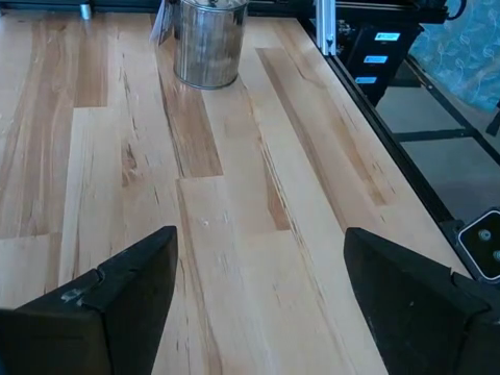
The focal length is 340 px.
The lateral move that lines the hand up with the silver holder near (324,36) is 11.8 centimetres right.
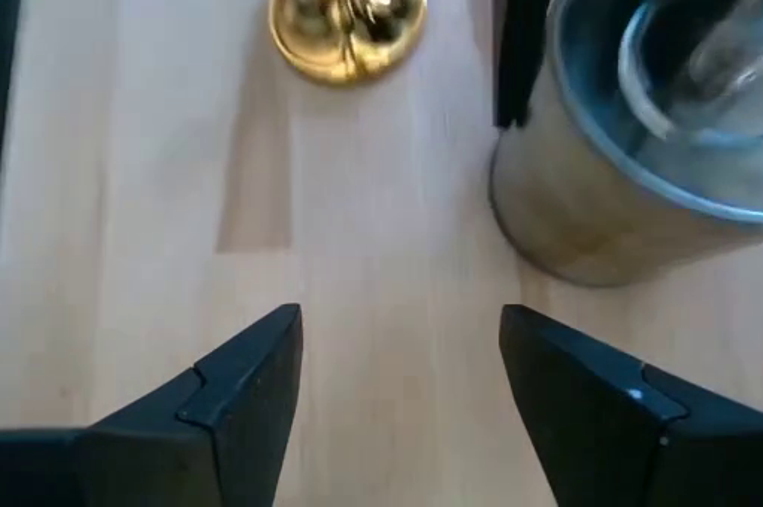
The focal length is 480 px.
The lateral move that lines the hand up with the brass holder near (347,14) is 1.8 centimetres left.
